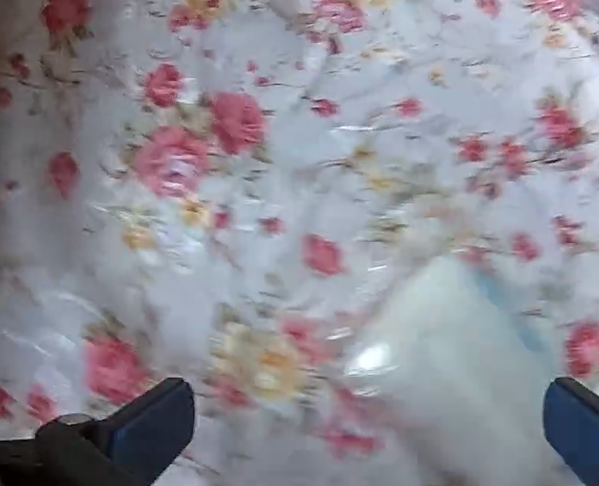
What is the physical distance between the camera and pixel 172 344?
0.607ft

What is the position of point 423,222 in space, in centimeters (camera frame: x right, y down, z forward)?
(4.6, -0.8, 21.2)

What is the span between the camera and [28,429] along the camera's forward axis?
0.556 ft

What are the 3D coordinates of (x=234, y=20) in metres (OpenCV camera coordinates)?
(-0.027, -0.087, 0.215)

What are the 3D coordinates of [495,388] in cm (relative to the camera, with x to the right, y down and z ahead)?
(7.2, 5.4, 20.0)

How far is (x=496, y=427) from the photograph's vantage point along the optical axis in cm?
19.6

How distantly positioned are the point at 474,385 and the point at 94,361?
0.13 metres

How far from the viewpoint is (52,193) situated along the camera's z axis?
0.612ft

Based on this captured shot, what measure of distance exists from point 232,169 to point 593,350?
0.524ft

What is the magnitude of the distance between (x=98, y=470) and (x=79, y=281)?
112 mm

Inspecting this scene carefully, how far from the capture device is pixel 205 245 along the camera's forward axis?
0.648 ft

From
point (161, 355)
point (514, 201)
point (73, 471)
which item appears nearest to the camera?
point (73, 471)

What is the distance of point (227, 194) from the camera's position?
202 millimetres

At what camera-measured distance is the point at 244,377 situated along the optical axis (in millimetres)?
186

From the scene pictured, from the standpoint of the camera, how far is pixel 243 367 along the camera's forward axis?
18.7 centimetres

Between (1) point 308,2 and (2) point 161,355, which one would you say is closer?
(2) point 161,355

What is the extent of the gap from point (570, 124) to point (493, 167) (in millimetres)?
52

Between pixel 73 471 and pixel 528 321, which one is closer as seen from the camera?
pixel 73 471

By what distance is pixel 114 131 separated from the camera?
20.2 centimetres

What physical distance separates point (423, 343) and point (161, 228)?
101 millimetres

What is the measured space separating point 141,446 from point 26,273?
0.319 feet

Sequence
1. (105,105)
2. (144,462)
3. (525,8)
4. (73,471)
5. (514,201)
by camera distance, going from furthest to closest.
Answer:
(525,8)
(514,201)
(105,105)
(144,462)
(73,471)

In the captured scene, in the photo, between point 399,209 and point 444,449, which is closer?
point 444,449
